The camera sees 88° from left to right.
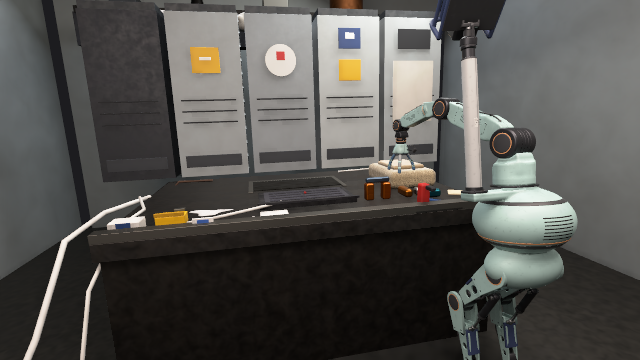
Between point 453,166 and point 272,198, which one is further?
point 453,166

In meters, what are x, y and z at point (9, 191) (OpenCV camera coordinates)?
(-2.663, 0.099, 2.830)

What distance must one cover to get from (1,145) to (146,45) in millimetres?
1538

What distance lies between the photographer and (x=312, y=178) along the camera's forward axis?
2.526 metres

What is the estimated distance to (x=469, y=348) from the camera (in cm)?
143.9

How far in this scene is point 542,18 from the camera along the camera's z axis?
2.969 meters

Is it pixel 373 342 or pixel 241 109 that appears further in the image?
pixel 241 109

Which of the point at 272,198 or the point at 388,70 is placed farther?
the point at 388,70

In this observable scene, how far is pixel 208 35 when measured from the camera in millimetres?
2659

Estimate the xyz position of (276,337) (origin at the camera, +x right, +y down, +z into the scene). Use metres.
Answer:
(-0.211, 0.765, 1.602)

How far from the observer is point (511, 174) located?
1224 mm

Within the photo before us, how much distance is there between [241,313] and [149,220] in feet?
2.120

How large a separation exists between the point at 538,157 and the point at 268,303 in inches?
113.81

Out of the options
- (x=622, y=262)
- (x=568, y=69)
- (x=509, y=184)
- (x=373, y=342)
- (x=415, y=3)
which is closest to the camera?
(x=509, y=184)

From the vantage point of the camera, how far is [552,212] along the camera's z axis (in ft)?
3.613

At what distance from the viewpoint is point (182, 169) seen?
280.6 cm

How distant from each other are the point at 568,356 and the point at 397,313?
34.14 inches

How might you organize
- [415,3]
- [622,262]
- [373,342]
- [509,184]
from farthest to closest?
[415,3]
[622,262]
[373,342]
[509,184]

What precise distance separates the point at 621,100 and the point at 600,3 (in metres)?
0.761

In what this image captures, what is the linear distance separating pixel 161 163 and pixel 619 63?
3575mm

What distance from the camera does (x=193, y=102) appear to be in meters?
2.727

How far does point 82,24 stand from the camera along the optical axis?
247.2 centimetres

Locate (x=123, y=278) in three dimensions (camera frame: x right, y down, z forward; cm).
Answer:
(-83.6, 41.9, 140.4)
